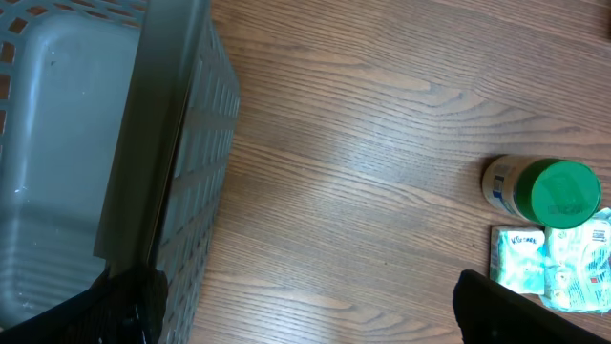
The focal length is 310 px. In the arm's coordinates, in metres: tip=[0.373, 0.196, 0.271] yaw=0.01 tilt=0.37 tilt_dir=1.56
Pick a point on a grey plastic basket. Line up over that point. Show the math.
Grey plastic basket: pixel (143, 190)
Going straight down, the gripper lands at: (304, 180)
Gap right in the image ≈ -0.052 m
Gap up in the image ≈ 0.028 m (measured in the arm's xy plane; from this camera angle, the point appears below the landing spot)
Image right, in the arm's axes = (cos(yaw), sin(yaw)) = (cos(0.01), sin(0.01)) = (1.000, 0.010)
Image up, in the arm's axes = (-sin(yaw), cos(yaw)) = (-0.010, 1.000)
Move = gap right × image right + gap up × image up = -0.052 × (1.000, 0.010) + 0.028 × (-0.010, 1.000) = (-0.052, 0.027) m
Goal = tip + move = (0.373, 0.196) + (-0.052, 0.027) = (0.321, 0.223) m
Length of the move = √((-0.052)² + 0.027²) = 0.059 m
Lined up to begin with (within 0.02 m)? 0.059 ≥ 0.02, so no
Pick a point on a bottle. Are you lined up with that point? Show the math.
Bottle: pixel (544, 189)
Going straight down, the gripper lands at: (304, 180)
Gap right in the image ≈ 0.223 m
Gap up in the image ≈ 0.003 m
Image right, in the arm's axes = (cos(yaw), sin(yaw)) = (cos(0.01), sin(0.01)) = (1.000, 0.010)
Image up, in the arm's axes = (-sin(yaw), cos(yaw)) = (-0.010, 1.000)
Move = gap right × image right + gap up × image up = 0.223 × (1.000, 0.010) + 0.003 × (-0.010, 1.000) = (0.223, 0.005) m
Goal = tip + move = (0.373, 0.196) + (0.223, 0.005) = (0.596, 0.201) m
Length of the move = √(0.223² + 0.005²) = 0.223 m
Lined up (within 0.02 m)? 0.223 ≥ 0.02, so no
